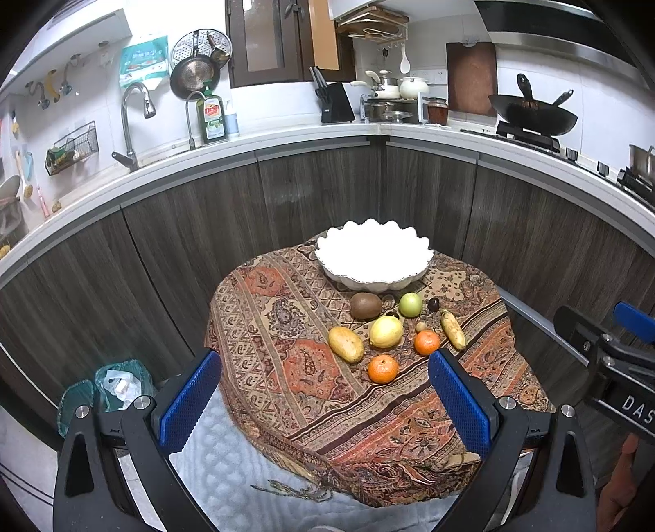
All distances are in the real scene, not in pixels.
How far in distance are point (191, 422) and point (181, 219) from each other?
654 millimetres

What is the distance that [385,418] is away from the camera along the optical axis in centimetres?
32.2

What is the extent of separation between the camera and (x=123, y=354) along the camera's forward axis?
2.133 ft

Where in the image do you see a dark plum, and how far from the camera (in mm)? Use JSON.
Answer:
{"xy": [433, 304], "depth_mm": 487}

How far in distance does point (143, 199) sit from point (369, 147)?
728 millimetres

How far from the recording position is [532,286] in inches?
19.35

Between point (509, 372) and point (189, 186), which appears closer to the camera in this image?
point (509, 372)

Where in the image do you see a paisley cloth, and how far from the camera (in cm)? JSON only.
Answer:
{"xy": [287, 368], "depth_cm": 40.8}

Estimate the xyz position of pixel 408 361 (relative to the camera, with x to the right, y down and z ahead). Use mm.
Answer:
(145, 143, 401)

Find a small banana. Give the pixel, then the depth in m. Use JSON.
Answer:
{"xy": [452, 329], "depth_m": 0.418}

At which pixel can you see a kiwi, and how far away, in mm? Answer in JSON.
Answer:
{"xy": [365, 305], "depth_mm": 474}

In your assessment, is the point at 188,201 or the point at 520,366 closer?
the point at 520,366

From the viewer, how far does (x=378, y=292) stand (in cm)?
52.2

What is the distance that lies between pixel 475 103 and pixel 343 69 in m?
0.814

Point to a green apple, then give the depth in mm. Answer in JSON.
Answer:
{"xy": [410, 305], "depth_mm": 471}

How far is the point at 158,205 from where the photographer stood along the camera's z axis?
1.764 feet

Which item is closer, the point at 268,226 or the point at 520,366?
the point at 520,366

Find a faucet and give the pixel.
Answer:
[126, 123]

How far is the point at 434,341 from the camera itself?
393 mm

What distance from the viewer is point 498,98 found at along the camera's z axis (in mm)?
474

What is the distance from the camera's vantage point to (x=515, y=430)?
0.049 metres

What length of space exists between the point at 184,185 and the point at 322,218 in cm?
45.9

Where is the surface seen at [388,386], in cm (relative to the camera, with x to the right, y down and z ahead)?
(10.0, 17.1, 36.0)
